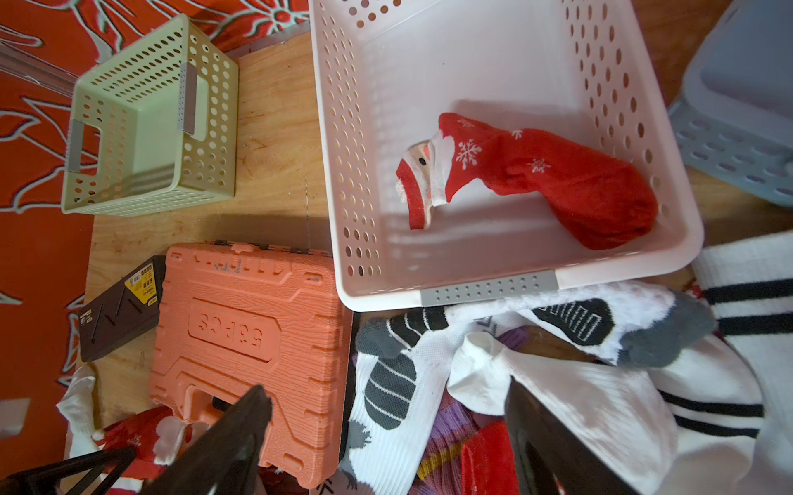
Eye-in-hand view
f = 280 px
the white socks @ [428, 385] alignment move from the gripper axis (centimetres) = 3.2 to the right / 11.4 down
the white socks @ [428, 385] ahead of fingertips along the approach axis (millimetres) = 93
